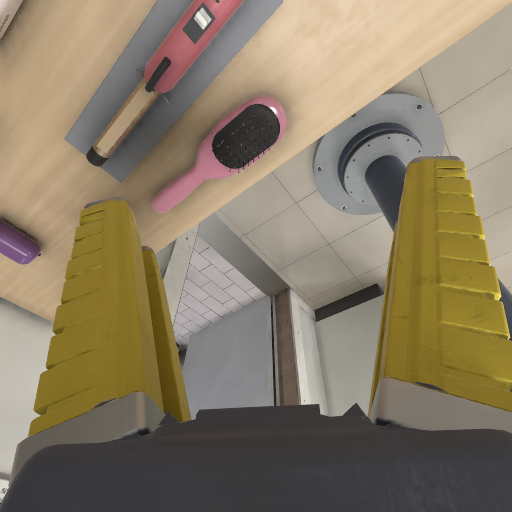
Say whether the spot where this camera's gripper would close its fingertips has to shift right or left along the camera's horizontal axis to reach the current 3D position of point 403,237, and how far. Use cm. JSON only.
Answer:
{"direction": "right", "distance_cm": 3.9}

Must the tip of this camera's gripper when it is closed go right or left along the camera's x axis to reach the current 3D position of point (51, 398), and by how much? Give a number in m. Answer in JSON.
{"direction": "left", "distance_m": 0.050}

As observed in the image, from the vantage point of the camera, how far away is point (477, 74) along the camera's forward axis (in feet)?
3.591

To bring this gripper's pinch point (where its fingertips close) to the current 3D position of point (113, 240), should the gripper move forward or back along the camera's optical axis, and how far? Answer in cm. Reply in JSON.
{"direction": "back", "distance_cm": 3.6}

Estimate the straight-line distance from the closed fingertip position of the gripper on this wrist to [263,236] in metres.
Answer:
1.470

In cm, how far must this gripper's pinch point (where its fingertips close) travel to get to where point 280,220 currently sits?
141.1

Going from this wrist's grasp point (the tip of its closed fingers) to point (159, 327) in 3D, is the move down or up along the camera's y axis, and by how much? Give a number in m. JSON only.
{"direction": "down", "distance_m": 0.047}

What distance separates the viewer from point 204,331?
83.99 inches

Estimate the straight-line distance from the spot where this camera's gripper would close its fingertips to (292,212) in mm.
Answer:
1389

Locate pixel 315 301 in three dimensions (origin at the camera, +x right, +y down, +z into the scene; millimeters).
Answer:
(396, 303, 1973)

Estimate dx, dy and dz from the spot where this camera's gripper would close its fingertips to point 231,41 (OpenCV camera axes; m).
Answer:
(-0.031, -0.210, 0.171)

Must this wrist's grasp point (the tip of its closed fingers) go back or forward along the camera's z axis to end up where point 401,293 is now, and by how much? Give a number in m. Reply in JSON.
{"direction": "back", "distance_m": 0.072}

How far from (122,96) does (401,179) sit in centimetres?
93.5

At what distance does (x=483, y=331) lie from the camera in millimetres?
62

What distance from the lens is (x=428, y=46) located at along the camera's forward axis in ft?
1.051

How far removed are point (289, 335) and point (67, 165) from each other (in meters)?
1.412

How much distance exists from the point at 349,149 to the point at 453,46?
46.7 centimetres

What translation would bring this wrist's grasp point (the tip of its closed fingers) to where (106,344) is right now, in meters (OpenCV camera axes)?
(-0.042, 0.041, -0.071)

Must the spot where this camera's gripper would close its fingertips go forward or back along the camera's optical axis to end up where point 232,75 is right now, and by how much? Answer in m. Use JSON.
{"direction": "forward", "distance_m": 0.195}

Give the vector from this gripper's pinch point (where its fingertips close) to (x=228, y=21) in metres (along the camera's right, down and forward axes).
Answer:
(-0.033, -0.223, 0.160)
